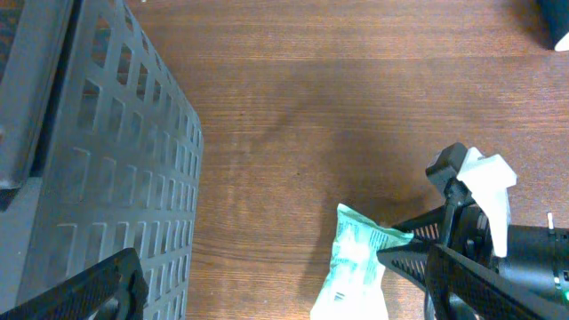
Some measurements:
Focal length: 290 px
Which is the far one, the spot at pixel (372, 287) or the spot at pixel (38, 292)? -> spot at pixel (372, 287)
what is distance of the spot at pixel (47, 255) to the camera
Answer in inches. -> 4.8
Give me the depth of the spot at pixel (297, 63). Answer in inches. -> 15.7
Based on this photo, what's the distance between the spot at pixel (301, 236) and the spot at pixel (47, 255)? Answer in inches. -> 10.4
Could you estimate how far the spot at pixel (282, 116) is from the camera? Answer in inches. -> 15.1
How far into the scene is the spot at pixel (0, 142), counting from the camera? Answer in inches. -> 4.3
